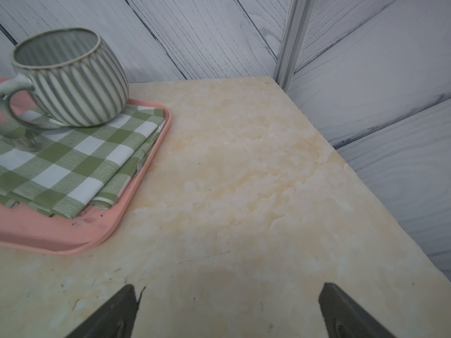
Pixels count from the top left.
Next target the green checked cloth @ (60, 163): what gripper-frame move gets the fingertips there?
Answer:
7 inches to the left, 0 inches up, 5 inches forward
Compute the distance along the gripper's forward axis from the finger tips to the striped mug @ (71, 76).
Answer:
7 inches
For alignment with the striped mug @ (71, 76), would you move the gripper left or right?
Answer:
Left
in gripper-cam coordinates, is the striped mug @ (71, 76) an up move or a down move?
Answer:
Up
